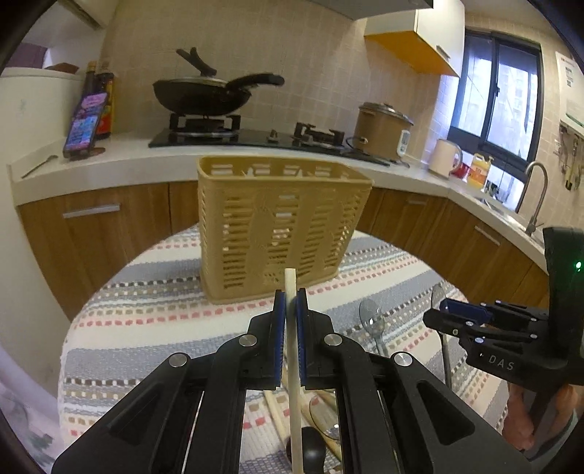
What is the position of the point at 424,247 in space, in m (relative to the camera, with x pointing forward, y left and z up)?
(0.969, -0.654, -0.026)

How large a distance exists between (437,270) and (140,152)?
117.7cm

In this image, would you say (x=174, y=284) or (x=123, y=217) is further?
(x=123, y=217)

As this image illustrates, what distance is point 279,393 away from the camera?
0.163 m

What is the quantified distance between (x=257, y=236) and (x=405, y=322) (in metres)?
0.220

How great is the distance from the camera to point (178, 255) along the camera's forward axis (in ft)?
0.918

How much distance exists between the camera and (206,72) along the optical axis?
481mm

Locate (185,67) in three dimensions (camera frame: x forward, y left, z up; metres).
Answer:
(0.614, 0.417, 0.691)

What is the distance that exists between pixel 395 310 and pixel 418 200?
636 mm

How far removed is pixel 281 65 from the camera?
0.771 m

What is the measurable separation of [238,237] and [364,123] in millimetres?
927

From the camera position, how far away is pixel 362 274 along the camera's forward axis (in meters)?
0.326

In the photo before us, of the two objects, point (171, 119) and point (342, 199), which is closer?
point (342, 199)

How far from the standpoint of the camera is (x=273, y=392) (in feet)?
0.536

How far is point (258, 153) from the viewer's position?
42.7cm

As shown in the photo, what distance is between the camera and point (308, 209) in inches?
8.21

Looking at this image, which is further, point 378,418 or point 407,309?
point 407,309

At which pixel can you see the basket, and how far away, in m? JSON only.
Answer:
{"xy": [281, 225], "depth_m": 0.207}

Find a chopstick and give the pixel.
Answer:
(293,350)
